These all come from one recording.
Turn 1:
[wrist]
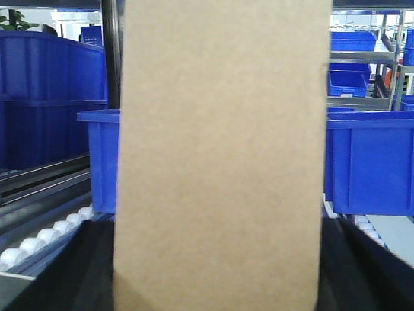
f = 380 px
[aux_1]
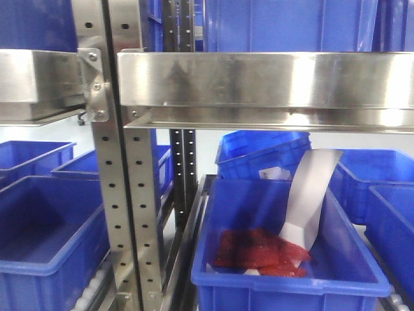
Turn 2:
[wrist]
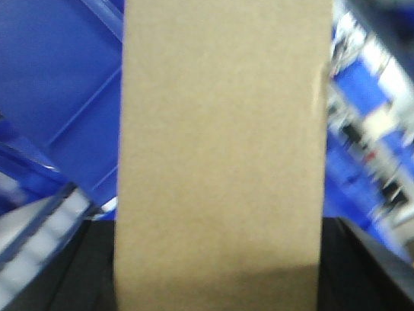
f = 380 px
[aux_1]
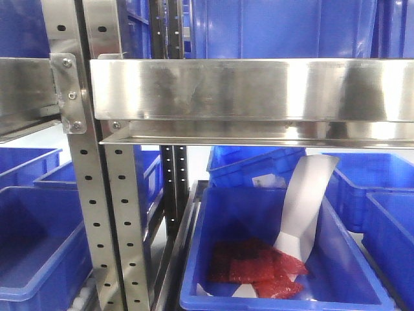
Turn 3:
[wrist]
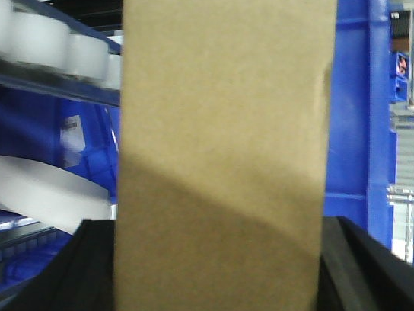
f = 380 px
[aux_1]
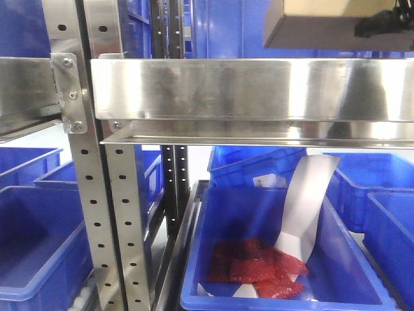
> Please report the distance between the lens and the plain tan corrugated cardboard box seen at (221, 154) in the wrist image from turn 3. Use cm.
8.5
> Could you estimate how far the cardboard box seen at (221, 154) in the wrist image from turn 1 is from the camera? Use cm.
8.5
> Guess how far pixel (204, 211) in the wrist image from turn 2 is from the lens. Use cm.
9.1
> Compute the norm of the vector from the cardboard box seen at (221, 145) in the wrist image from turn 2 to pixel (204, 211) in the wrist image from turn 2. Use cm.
1.6
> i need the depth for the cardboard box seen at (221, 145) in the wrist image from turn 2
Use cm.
8.8
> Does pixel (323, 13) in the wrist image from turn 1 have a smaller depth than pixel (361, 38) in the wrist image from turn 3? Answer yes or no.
Yes
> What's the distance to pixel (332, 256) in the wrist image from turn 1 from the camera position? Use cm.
8.8
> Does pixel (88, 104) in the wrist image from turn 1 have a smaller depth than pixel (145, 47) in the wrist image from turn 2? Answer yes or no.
No
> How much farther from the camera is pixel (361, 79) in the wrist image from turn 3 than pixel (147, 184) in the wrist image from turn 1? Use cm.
20.7
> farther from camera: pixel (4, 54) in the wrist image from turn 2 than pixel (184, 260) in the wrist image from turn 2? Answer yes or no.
Yes
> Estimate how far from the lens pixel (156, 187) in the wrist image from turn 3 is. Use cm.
8.7
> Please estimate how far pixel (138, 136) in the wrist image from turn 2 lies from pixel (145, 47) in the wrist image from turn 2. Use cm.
2.2
